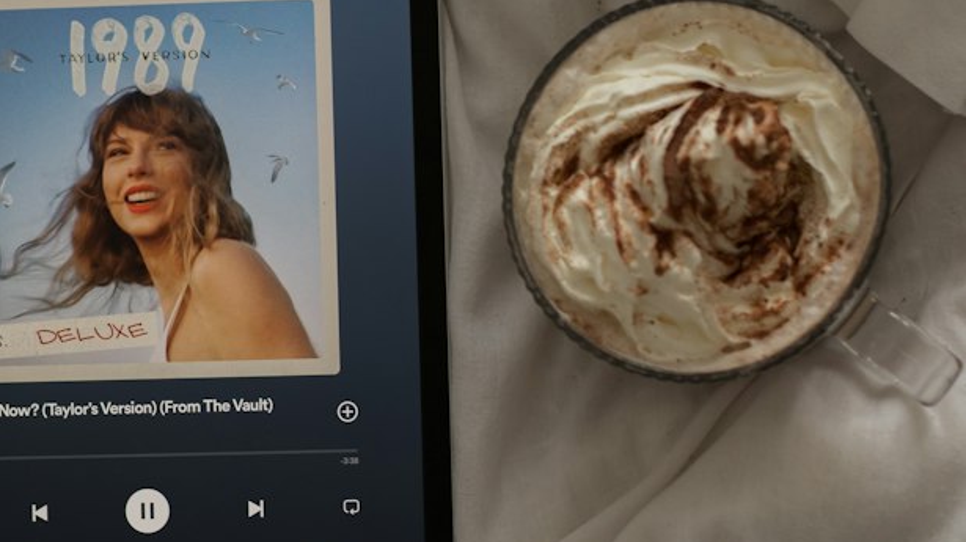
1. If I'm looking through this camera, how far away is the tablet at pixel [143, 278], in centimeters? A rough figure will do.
76 cm.
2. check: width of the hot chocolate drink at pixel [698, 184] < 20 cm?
Yep.
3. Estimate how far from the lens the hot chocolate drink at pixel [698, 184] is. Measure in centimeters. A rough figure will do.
68 cm.
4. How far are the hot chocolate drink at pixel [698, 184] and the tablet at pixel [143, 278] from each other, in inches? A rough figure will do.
7 in.
